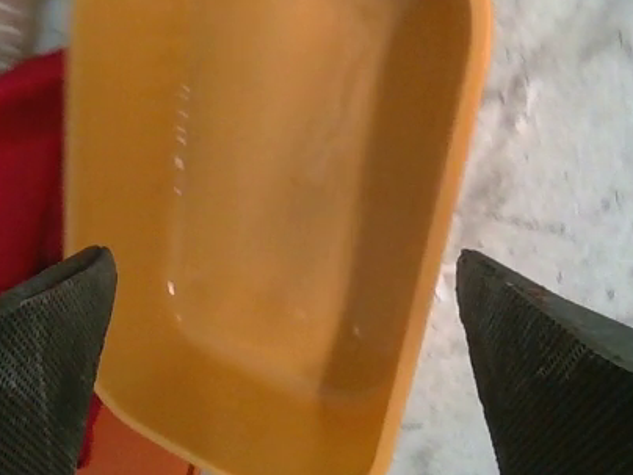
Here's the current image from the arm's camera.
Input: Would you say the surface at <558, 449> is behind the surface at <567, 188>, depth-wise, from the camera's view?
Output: No.
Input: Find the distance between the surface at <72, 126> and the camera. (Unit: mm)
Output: 248 mm.
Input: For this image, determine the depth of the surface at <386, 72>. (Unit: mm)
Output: 249 mm.
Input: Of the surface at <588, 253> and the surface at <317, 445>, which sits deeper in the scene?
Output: The surface at <317, 445>.
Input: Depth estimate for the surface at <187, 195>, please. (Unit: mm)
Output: 312 mm.
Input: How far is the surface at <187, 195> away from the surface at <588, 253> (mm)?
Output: 187 mm.
